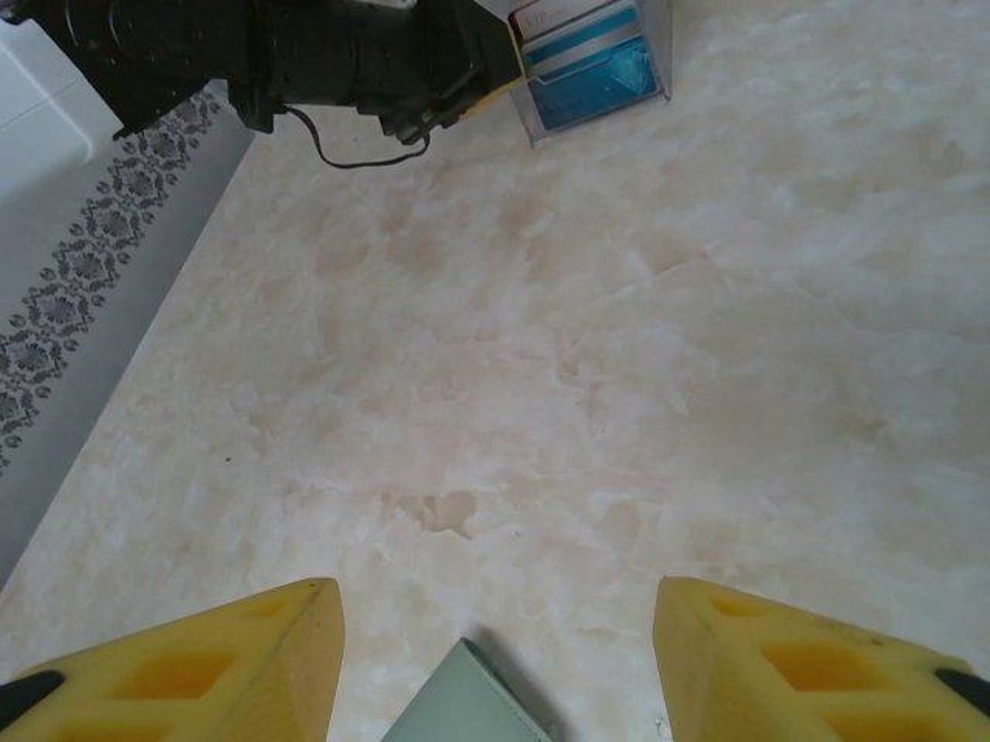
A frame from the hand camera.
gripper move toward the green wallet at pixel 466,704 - left: 1 in / down: 7 in / forward: 5 in
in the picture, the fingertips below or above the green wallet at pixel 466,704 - above
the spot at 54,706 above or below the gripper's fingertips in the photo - below
